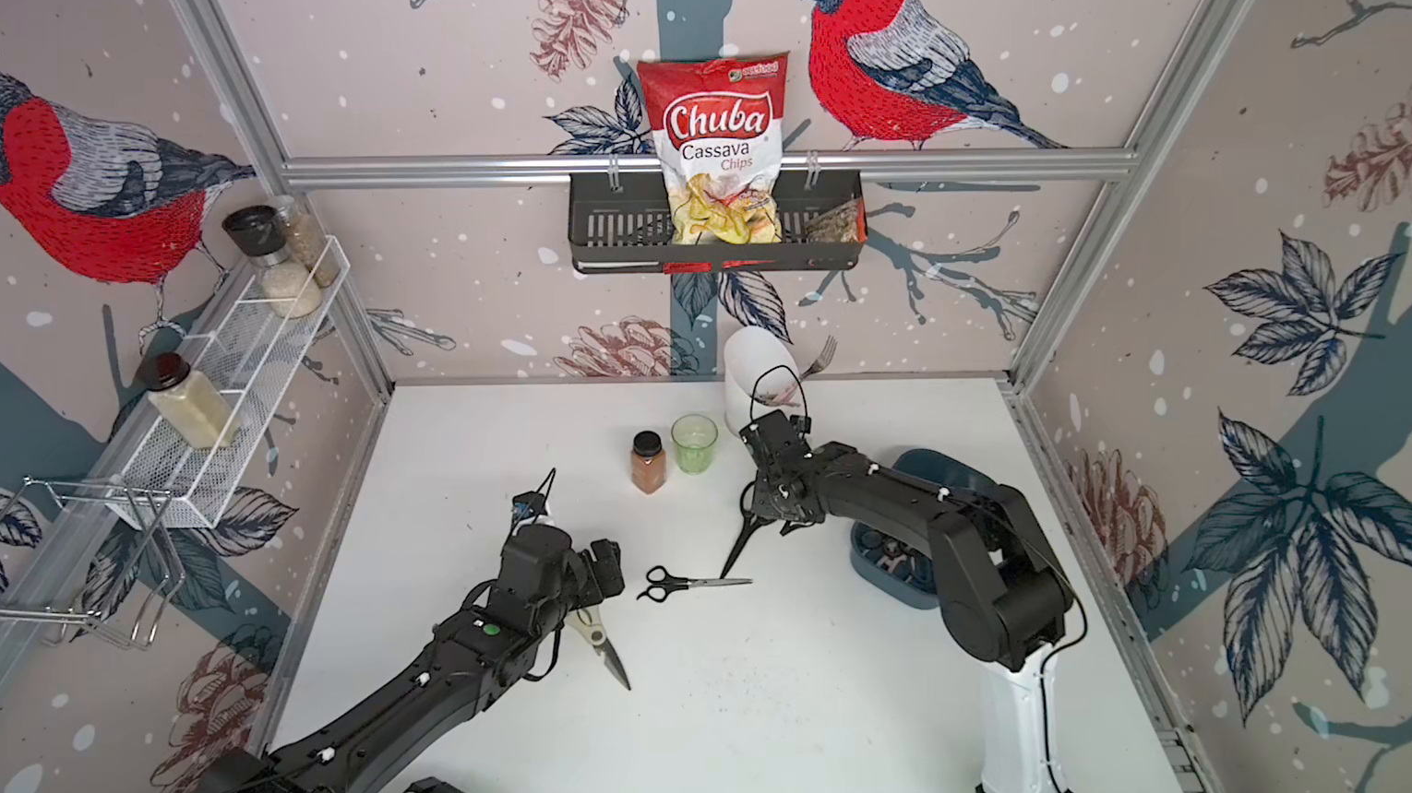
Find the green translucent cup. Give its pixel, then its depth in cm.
(694, 436), 109.0 cm
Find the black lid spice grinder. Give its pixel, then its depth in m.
(259, 233), 0.787 m
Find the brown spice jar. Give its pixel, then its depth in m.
(649, 454), 1.005 m
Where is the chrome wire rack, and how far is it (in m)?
(111, 563), 0.700 m
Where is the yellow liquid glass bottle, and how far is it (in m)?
(190, 402), 0.673 m
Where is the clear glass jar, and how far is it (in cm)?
(305, 235), 86.3 cm
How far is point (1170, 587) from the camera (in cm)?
92.1
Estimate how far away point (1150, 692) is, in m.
0.89
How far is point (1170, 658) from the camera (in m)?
0.92
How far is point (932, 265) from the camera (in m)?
1.13
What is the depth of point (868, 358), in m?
1.25
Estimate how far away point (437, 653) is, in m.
0.59
